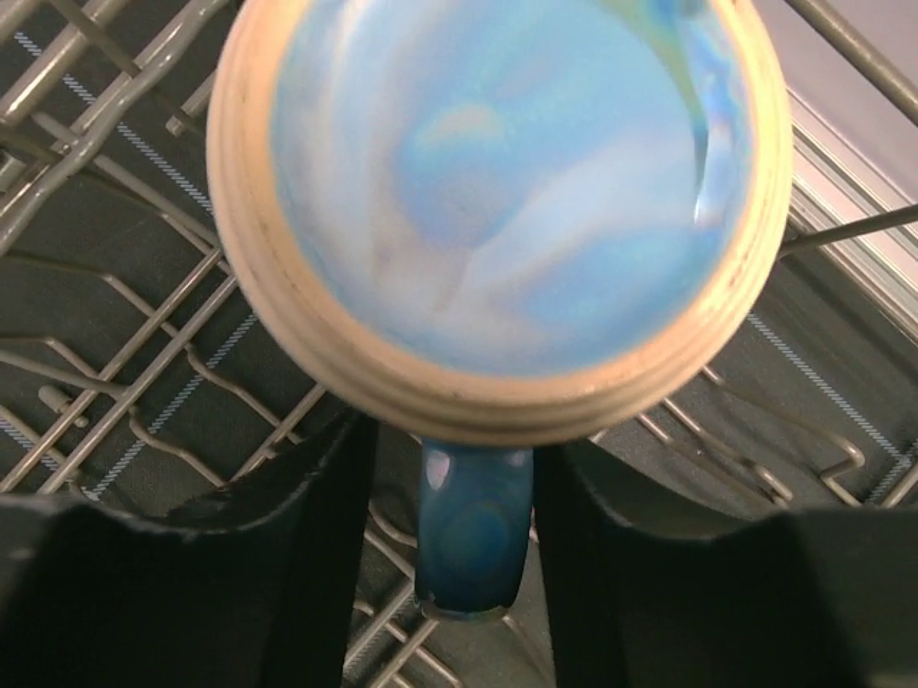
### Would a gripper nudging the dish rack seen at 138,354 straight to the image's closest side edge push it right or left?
left

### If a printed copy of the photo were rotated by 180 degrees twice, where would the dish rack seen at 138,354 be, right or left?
left

